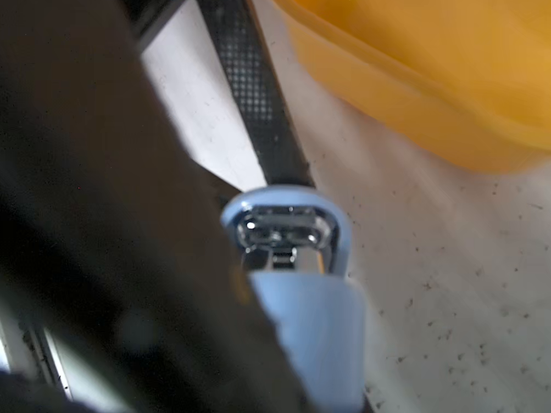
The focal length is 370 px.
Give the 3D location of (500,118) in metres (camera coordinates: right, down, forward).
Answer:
(0.068, -0.025, 0.108)

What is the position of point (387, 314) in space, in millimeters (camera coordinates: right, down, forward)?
(48, 42, 165)

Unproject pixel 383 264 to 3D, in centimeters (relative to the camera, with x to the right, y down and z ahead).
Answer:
(4.8, 2.3, 16.9)

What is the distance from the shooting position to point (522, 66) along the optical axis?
6.91 inches

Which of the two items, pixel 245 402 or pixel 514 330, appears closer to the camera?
pixel 245 402

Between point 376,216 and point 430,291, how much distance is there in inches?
1.46

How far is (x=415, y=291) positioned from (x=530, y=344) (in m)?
0.047

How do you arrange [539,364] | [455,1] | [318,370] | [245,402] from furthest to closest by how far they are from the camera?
[455,1], [539,364], [318,370], [245,402]

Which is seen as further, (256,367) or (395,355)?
(395,355)

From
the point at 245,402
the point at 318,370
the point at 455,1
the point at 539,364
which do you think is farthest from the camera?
the point at 455,1

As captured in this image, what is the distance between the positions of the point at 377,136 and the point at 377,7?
0.232 feet

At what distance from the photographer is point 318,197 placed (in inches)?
3.07

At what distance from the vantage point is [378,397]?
16.1cm

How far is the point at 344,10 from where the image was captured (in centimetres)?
19.4

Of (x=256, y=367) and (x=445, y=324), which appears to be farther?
(x=445, y=324)

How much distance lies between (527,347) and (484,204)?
56 millimetres

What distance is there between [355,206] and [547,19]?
13.5cm

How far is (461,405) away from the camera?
0.513ft

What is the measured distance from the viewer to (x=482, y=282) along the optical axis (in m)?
0.163

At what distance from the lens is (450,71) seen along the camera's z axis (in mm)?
180

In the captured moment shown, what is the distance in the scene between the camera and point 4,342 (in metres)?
0.186

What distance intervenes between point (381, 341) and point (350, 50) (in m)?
0.113

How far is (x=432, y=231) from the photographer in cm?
16.9
